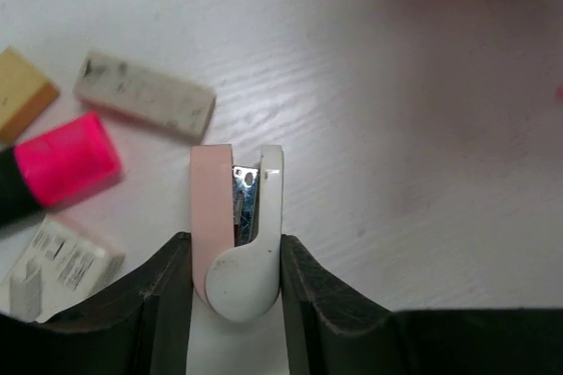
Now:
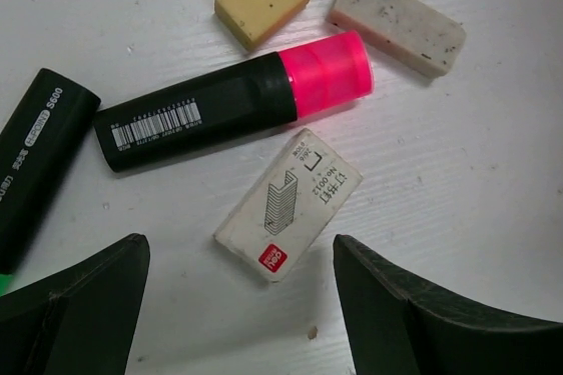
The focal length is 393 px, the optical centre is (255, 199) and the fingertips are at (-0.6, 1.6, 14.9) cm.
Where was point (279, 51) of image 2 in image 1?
[16, 146]
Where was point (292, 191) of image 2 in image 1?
[36, 281]
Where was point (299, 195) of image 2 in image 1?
[44, 285]
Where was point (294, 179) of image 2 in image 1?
[36, 269]
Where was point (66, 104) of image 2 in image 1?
out of view
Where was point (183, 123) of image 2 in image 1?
out of view
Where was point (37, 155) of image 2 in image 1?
out of view
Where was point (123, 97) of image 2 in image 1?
out of view
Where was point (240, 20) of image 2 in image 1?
out of view
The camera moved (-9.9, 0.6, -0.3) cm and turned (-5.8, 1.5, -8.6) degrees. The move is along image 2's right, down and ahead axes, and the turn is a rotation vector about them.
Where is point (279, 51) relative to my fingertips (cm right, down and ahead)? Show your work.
Match in image 1: (16, 146)
Lens distortion: small
Corrected for the turn = (16, 146) rotated by (5.8, -1.5, 8.6) degrees = (10, 66)
Parallax in x = 10 - 279 = -269 px
Pixels from centre = 10 - 255 = -245 px
Depth = (focal length * move right - pixels from centre * move ahead) / parallax = (393 * (-9.9) - (-245) * (-0.3)) / (-269) = (-3890.7 - 73.5) / (-269) = -3964.2 / (-269) = 14.7 cm
Right of the camera = (x - centre x) * depth / focal length = (279 - 255) * 14.7 / 393 = 0.9 cm
Down from the camera = (y - centre y) * depth / focal length = (51 - 199) * 14.7 / 393 = -5.5 cm
Offset = (right, down, depth) - fingertips = (0.9, -5.5, 14.7) - (-0.6, 1.6, 14.9) = (1.5, -7.1, -0.2) cm
If I closed now, would that point be between the fingertips? no
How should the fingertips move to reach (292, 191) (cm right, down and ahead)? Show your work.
Match in image 1: (36, 281)
Lens distortion: small
Corrected for the turn = (36, 281) rotated by (5.8, -1.5, 8.6) degrees = (18, 207)
Parallax in x = 18 - 292 = -274 px
Pixels from centre = 18 - 255 = -237 px
Depth = (focal length * move right - pixels from centre * move ahead) / parallax = (393 * (-9.9) - (-237) * (-0.3)) / (-274) = (-3890.7 - 71.1) / (-274) = -3961.8 / (-274) = 14.5 cm
Right of the camera = (x - centre x) * depth / focal length = (292 - 255) * 14.5 / 393 = 1.4 cm
Down from the camera = (y - centre y) * depth / focal length = (191 - 199) * 14.5 / 393 = -0.3 cm
Offset = (right, down, depth) - fingertips = (1.4, -0.3, 14.5) - (-0.6, 1.6, 14.9) = (2.0, -1.9, -0.4) cm
If I closed now, would that point be between the fingertips? maybe
